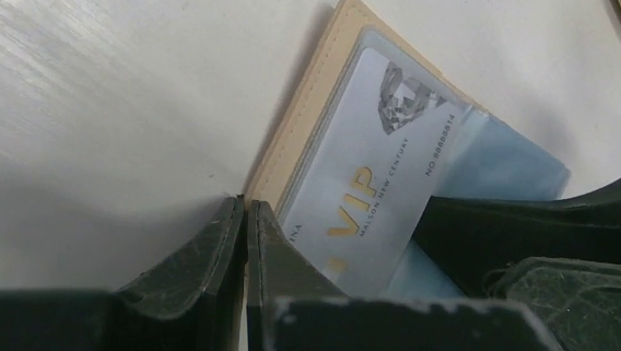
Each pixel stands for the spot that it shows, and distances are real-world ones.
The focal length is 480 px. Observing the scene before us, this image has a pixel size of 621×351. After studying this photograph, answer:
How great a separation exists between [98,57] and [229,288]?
0.227 ft

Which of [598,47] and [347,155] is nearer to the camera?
[347,155]

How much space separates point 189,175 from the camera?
5.52 inches

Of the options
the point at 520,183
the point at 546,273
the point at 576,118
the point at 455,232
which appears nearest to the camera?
the point at 546,273

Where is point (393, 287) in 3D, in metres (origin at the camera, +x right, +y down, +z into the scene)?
(0.032, 0.044, 0.194)

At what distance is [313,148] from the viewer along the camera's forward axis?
0.161 meters

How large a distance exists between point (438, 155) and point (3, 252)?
149 mm

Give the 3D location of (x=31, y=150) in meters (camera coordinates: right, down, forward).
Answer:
(-0.069, -0.006, 0.111)

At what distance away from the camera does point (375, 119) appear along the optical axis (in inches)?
6.71

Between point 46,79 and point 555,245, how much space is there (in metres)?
0.186

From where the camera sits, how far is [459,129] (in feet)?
0.627

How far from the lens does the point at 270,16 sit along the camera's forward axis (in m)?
0.148

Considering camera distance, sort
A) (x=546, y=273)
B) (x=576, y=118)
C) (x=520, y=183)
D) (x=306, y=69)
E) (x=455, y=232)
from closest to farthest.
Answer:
(x=546, y=273) < (x=306, y=69) < (x=455, y=232) < (x=520, y=183) < (x=576, y=118)

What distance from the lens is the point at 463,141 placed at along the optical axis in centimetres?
19.4

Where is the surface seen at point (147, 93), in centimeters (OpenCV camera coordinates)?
(-4.5, -2.3, 12.7)

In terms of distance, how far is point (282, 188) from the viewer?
158mm

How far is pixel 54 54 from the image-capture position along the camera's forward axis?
0.363 feet

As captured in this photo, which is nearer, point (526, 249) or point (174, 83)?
point (174, 83)

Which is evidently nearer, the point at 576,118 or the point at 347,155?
the point at 347,155

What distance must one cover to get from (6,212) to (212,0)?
8.0cm

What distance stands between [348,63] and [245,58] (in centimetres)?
3.8

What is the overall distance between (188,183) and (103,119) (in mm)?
32

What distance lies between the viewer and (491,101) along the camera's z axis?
0.763 ft
